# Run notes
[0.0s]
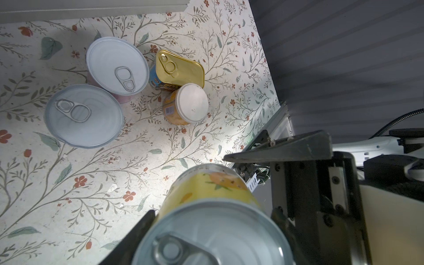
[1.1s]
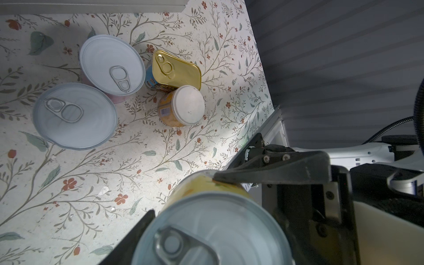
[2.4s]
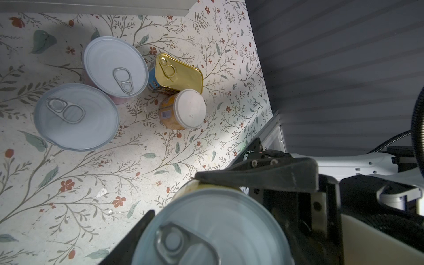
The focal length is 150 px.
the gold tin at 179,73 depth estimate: 277 millimeters
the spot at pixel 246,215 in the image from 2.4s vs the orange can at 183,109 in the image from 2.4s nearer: the spot at pixel 246,215 in the image from 2.4s
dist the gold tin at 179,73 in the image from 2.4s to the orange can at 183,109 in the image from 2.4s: 73 millimeters
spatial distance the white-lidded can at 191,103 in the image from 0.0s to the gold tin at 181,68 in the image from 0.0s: 72 millimeters
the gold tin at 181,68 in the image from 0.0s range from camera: 283 millimeters
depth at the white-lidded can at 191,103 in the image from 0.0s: 263 millimeters
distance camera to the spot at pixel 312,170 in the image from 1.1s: 100 millimeters
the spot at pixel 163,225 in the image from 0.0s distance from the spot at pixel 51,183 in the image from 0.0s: 245 millimeters
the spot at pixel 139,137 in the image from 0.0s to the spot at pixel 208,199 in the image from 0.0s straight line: 249 millimeters
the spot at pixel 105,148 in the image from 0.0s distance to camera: 242 millimeters
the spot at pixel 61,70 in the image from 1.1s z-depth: 209 millimeters
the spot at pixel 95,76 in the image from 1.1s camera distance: 187 millimeters
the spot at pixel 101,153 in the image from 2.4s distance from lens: 234 millimeters
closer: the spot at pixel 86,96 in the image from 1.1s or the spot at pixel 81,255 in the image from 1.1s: the spot at pixel 86,96 in the image from 1.1s
